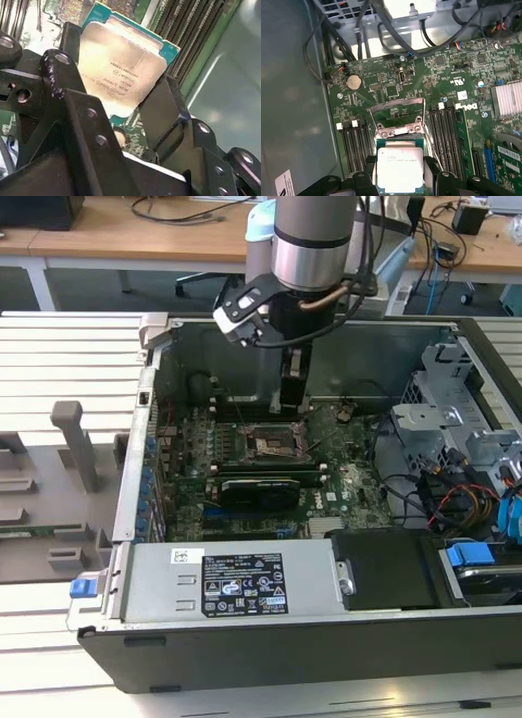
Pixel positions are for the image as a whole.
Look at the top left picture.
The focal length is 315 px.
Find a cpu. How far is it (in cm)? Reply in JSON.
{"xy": [125, 68], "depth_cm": 14.1}
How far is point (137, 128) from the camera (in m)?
0.267
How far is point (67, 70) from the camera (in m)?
0.105
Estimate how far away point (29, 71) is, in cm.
10.6
